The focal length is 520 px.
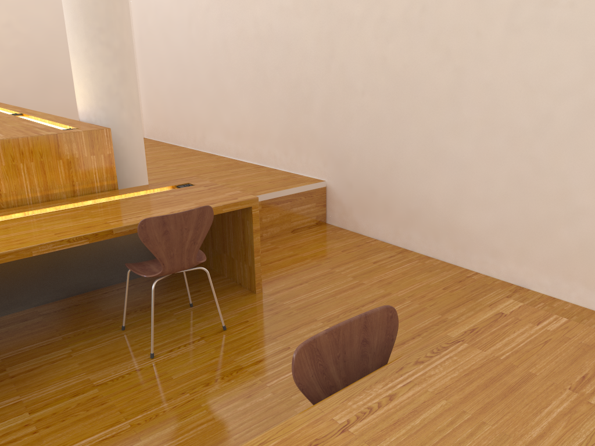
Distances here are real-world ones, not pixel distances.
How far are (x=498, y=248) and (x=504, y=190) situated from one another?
0.37m

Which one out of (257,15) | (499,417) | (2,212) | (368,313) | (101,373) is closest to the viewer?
(499,417)

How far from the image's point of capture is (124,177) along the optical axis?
3.70 meters

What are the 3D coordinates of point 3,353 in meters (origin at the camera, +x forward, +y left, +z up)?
(2.55, 1.45, -0.65)

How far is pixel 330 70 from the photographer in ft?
13.4

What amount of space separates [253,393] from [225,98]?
3.76 meters

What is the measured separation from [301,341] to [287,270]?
93cm

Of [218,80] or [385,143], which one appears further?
[218,80]

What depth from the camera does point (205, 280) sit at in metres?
3.35

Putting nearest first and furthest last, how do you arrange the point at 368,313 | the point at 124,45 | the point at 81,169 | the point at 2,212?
the point at 368,313 < the point at 2,212 < the point at 81,169 < the point at 124,45

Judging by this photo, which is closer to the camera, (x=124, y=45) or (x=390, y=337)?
(x=390, y=337)

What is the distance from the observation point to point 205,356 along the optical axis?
2489 mm

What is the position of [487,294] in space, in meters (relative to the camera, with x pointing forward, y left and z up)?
(3.09, -1.14, -0.43)

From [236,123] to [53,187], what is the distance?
2.54 m

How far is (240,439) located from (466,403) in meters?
1.05

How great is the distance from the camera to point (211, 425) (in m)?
2.02

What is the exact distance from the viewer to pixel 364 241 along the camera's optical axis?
400cm

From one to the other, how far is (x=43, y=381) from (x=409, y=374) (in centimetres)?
179

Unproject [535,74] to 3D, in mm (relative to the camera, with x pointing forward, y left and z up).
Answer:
(2856, -1319, 826)

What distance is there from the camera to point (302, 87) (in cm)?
437

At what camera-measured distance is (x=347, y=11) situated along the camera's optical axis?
3811 mm

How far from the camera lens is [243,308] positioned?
2.96 m

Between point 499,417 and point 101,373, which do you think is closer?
point 499,417
